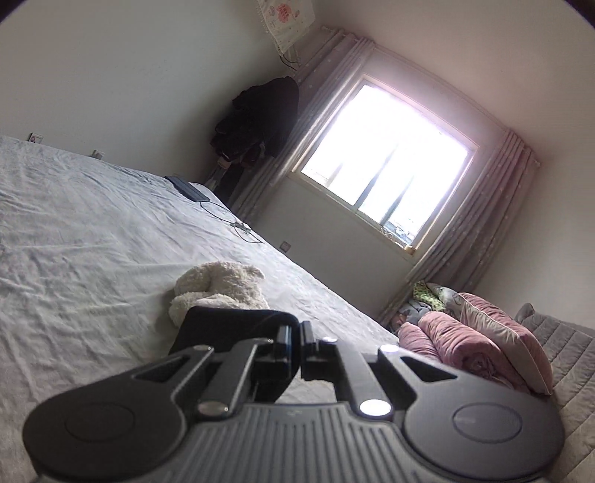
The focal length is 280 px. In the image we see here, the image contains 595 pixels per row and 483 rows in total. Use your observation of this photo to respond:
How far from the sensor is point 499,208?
1980mm

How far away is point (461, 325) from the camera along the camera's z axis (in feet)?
3.093

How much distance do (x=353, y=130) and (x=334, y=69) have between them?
2.152ft

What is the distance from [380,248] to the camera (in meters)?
2.370

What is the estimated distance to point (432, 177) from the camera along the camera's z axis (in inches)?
91.65

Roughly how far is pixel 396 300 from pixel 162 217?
1.894 meters

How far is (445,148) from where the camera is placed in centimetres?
226.1

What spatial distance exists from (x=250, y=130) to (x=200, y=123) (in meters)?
0.422

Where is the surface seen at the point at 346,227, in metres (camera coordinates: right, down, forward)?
(0.470, -0.303, 2.434)

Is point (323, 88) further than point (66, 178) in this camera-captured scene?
Yes

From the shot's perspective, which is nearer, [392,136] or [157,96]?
[157,96]

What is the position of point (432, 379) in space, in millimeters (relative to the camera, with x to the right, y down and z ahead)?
(43, 36, 73)

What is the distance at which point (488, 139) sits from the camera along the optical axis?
6.545 feet

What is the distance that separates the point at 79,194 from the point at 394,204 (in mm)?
2449

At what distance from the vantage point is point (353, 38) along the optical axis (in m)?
2.126

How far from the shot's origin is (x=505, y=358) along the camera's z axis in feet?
2.386

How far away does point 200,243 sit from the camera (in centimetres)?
88.1

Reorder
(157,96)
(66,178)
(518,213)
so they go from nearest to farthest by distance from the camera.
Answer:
(66,178)
(157,96)
(518,213)

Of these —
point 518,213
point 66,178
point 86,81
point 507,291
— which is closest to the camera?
point 66,178

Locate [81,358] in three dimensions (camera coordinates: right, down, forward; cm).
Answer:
(-25.8, 11.8, 25.2)

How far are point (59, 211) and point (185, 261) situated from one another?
0.355 metres

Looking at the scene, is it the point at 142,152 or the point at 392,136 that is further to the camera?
the point at 392,136

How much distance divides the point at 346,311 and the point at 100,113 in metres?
1.751
